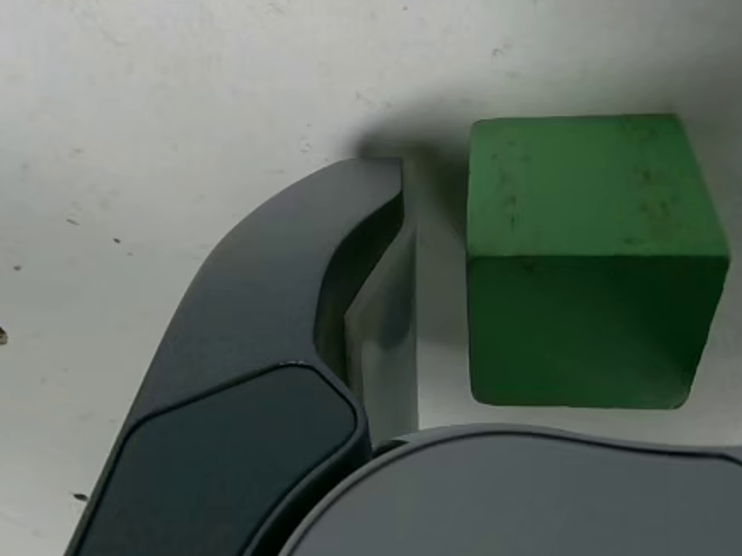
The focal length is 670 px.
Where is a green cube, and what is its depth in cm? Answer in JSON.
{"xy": [582, 258], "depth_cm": 9.7}
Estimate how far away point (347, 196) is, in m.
0.11
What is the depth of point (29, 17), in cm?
12.6
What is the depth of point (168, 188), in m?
0.15
